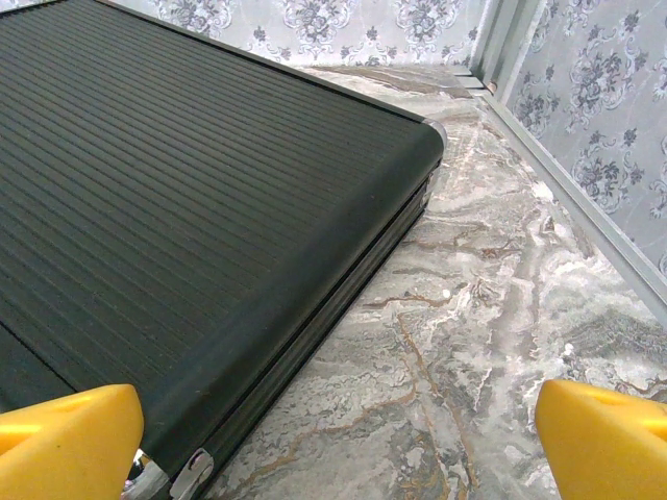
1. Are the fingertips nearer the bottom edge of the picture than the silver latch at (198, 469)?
No.
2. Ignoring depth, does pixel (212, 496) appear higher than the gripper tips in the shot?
No.
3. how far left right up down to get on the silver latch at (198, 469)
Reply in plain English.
I'd say 40 mm left and 35 mm down.
